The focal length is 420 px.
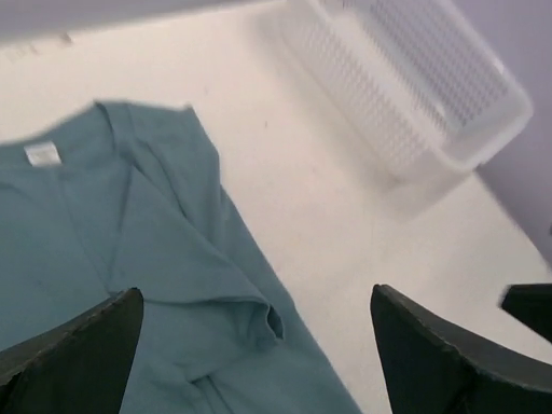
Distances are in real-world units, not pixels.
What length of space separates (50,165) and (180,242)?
0.139 metres

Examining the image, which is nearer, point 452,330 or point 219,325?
point 452,330

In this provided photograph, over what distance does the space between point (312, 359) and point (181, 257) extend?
6.41 inches

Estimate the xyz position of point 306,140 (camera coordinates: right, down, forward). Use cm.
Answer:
(3.9, -8.4, 53.7)

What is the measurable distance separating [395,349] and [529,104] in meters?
0.613

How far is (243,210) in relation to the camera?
456mm

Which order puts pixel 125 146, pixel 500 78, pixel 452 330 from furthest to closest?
1. pixel 500 78
2. pixel 125 146
3. pixel 452 330

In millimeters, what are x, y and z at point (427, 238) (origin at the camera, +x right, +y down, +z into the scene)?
(199, 42, 547)

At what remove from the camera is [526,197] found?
66.9 centimetres

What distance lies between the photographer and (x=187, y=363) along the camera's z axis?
0.362 m

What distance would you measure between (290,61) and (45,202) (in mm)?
368

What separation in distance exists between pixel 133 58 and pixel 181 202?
186mm

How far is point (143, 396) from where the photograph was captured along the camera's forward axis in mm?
337

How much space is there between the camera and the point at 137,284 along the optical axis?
0.376m

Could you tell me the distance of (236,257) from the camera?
42.7 cm

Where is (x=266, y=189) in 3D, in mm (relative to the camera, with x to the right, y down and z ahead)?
(-10, -20, 480)

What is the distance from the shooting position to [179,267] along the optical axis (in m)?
0.398

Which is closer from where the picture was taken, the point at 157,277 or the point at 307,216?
the point at 157,277

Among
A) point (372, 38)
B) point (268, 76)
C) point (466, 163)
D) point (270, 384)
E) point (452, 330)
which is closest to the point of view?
point (452, 330)

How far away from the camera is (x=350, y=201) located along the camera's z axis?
1.712 ft

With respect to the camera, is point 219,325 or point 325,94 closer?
point 219,325

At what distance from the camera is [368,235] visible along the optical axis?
1.672 ft

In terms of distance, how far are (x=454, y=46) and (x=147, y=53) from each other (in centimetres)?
44.8
